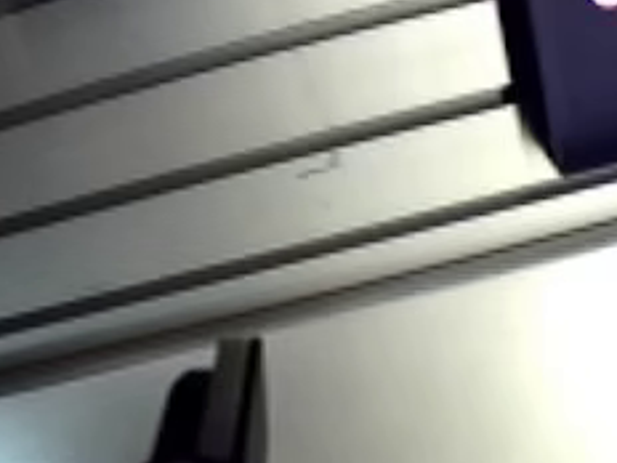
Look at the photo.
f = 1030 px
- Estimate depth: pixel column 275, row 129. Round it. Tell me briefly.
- It's roughly 46 centimetres from the lens.
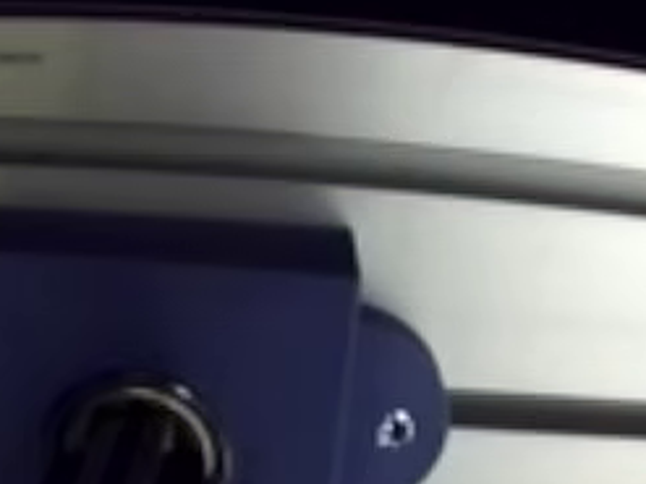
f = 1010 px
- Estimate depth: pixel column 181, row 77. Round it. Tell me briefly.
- It's roughly 18 centimetres from the lens.
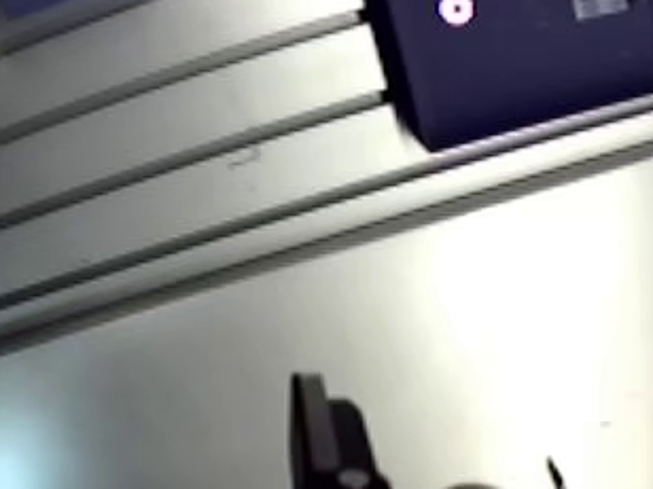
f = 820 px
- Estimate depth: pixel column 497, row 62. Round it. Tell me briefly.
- It's roughly 47 centimetres from the lens.
